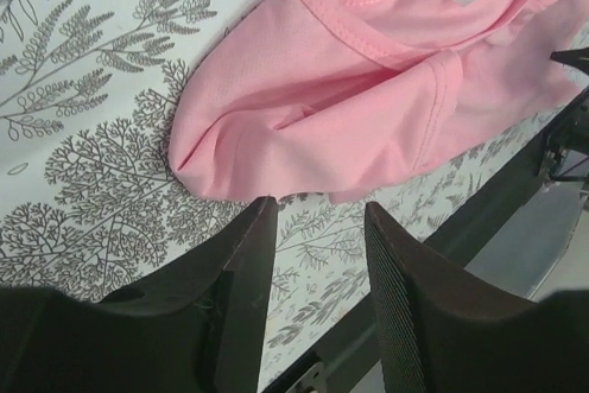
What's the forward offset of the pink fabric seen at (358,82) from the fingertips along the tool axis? 96 millimetres
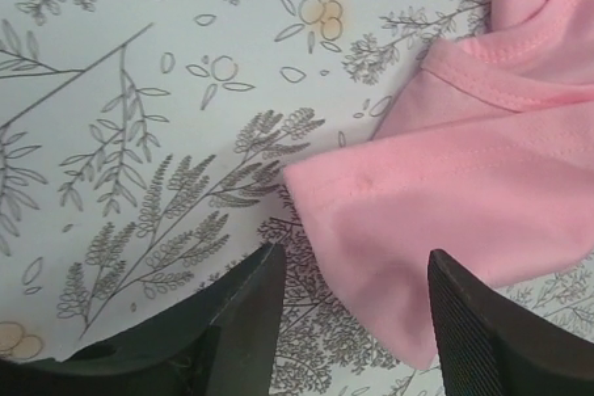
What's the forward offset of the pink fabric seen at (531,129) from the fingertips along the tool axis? 66 millimetres
